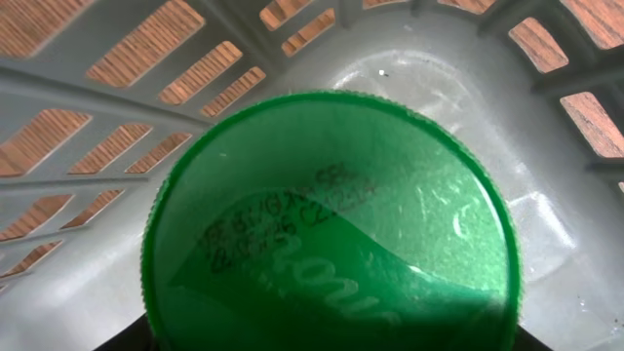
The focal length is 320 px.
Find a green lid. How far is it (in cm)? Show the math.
Location: (330, 243)
Endpoints: (149, 220), (510, 220)
Size in pixels = 510 - 149 = 361 px
Physical size: about 6.6 cm
Depth = focal length * physical size / size in pixels = 320 * 6.6 / 361 = 5.9 cm
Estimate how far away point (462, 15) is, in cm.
11.0
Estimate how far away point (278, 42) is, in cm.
9.8
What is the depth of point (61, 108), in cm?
6.6
